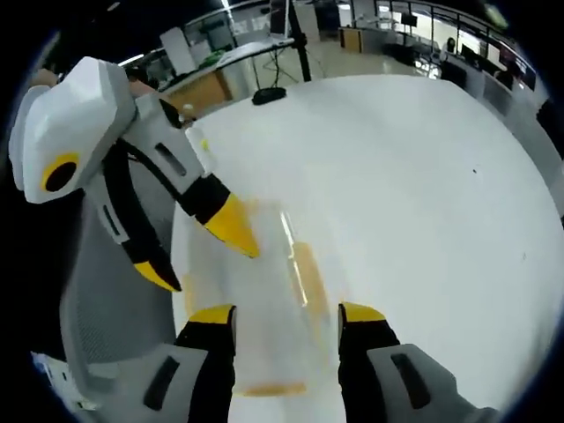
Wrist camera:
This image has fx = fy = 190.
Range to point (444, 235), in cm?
I'd estimate 18.9 centimetres.
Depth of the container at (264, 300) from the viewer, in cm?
About 20.7 centimetres.
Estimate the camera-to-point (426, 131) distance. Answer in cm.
Maybe 29.0 centimetres.
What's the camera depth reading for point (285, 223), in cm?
About 25.2 centimetres from the camera.
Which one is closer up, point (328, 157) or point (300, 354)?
Closer: point (300, 354)
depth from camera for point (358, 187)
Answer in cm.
25.6 centimetres or so.
